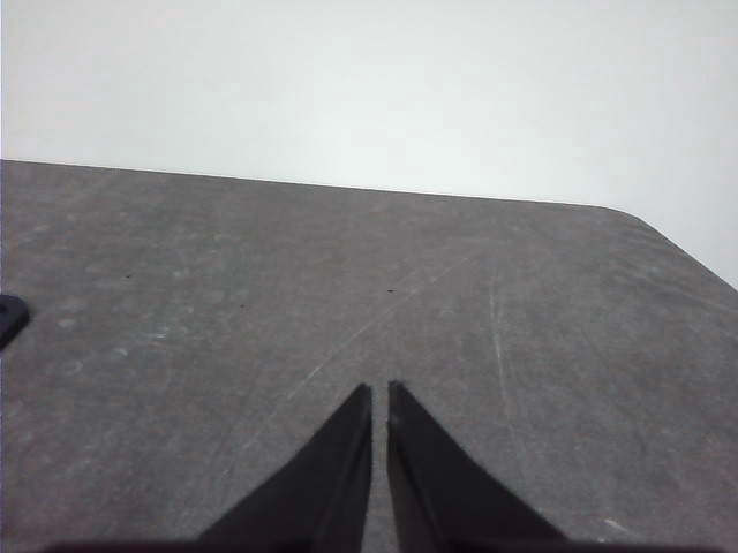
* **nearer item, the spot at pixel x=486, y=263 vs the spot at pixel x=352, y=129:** The spot at pixel x=486, y=263
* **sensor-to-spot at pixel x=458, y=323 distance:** 44 centimetres
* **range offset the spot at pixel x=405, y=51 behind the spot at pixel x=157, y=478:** 37 centimetres
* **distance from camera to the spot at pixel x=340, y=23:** 63 centimetres
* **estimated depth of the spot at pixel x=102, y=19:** 61 centimetres
